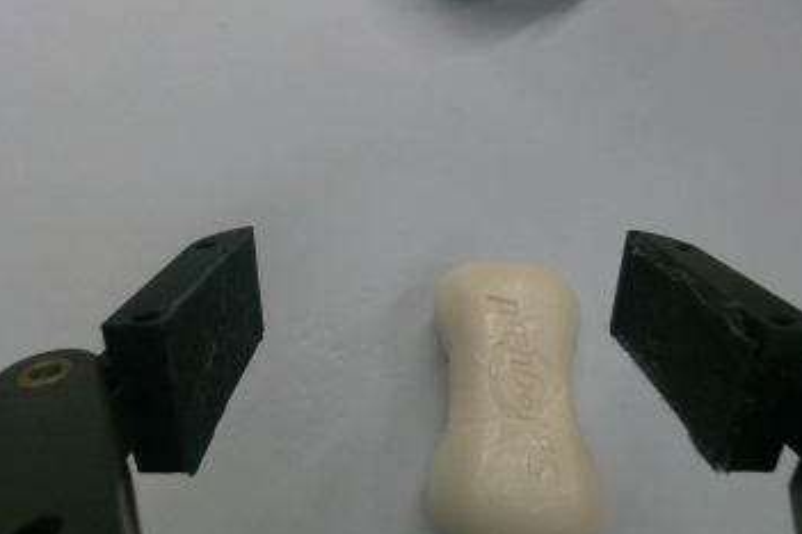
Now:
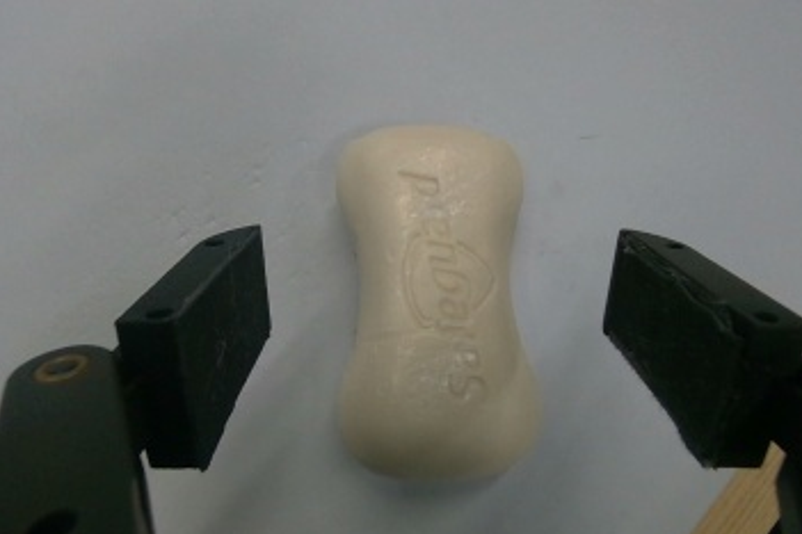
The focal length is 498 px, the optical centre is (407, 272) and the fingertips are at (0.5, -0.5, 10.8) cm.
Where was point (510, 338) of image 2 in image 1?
[577, 432]
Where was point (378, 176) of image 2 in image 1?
[470, 298]
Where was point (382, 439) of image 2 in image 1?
[470, 507]
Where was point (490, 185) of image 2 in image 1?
[557, 309]
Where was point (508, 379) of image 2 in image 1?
[576, 466]
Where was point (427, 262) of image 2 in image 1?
[509, 364]
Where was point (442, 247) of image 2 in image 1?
[520, 354]
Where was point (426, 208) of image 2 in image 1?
[508, 324]
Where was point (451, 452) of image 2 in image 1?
[530, 525]
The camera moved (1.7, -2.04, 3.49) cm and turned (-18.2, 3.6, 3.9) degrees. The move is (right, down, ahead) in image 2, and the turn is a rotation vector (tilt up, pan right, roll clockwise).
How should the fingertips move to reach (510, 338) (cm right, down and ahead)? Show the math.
Same point in image 1: (577, 432)
Lens distortion: small
With the camera's turn undone = (577, 432) rotated by (18.2, -3.6, -3.9) degrees = (540, 257)
Parallax in y = 257 - 338 = -81 px
Pixels from centre = 257 - 272 = -15 px
Depth = (focal length * move down - pixels from centre * move ahead) / parallax = (498 * (-2.04) - (-15) * 3.49) / (-81) = (-1015.92 - (-52.35)) / (-81) = -963.57 / (-81) = 11.9 cm
Right of the camera = (x - centre x) * depth / focal length = (510 - 407) * 11.9 / 498 = 2.5 cm
Down from the camera = (y - centre y) * depth / focal length = (338 - 272) * 11.9 / 498 = 1.6 cm
Offset = (right, down, depth) - fingertips = (2.5, 1.6, 11.9) - (0.5, -0.5, 10.8) = (2.0, 2.1, 1.1) cm
Would closing now pinch that exact spot? no
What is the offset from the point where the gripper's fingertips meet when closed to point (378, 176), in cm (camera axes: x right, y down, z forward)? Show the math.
Same point in image 1: (470, 298)
Lens distortion: small
With the camera's turn undone = (470, 298) rotated by (18.2, -3.6, -3.9) degrees = (436, 134)
Parallax in x = 436 - 378 = 58 px
Pixels from centre = 436 - 407 = 29 px
Depth = (focal length * move right - pixels from centre * move ahead) / parallax = (498 * 1.7 - 29 * 3.49) / 58 = (846.6 - 101.21) / 58 = 745.39 / 58 = 12.9 cm
Right of the camera = (x - centre x) * depth / focal length = (378 - 407) * 12.9 / 498 = -0.8 cm
Down from the camera = (y - centre y) * depth / focal length = (176 - 272) * 12.9 / 498 = -2.5 cm
Offset = (right, down, depth) - fingertips = (-0.8, -2.5, 12.9) - (0.5, -0.5, 10.8) = (-1.3, -2.0, 2.1) cm
Would closing now pinch that exact spot? no
